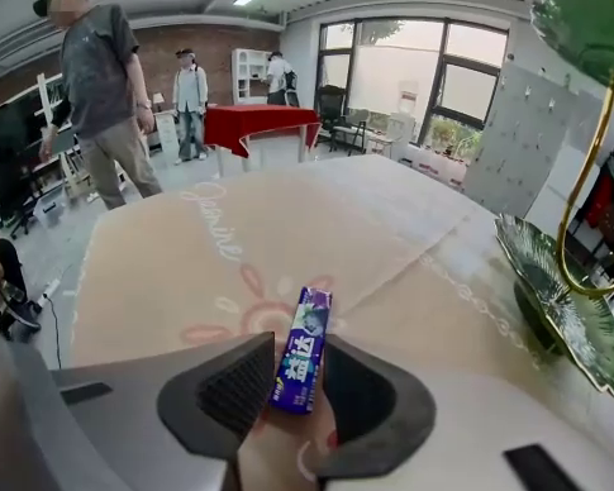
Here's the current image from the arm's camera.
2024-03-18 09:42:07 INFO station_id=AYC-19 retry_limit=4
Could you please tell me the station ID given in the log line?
AYC-19
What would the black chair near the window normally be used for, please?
Sitting on
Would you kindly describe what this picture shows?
A gripper with two dark fingers is positioned around a small purple pack on a beige tabletop, with people, a red-covered table and large windows in the room behind.
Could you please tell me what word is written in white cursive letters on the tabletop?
Jasmine
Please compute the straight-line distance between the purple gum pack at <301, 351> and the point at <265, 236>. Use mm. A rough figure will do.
~111 mm
